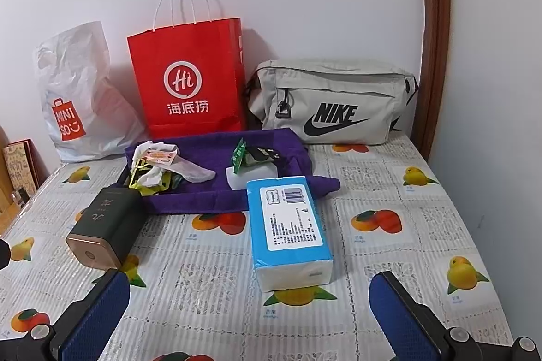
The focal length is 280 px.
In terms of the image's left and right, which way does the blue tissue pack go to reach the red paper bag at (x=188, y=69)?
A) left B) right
A
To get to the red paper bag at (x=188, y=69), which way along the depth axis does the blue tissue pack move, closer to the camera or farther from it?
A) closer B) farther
B
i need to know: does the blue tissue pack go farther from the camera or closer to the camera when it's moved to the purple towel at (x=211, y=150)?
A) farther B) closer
A
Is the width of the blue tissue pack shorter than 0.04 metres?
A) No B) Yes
A
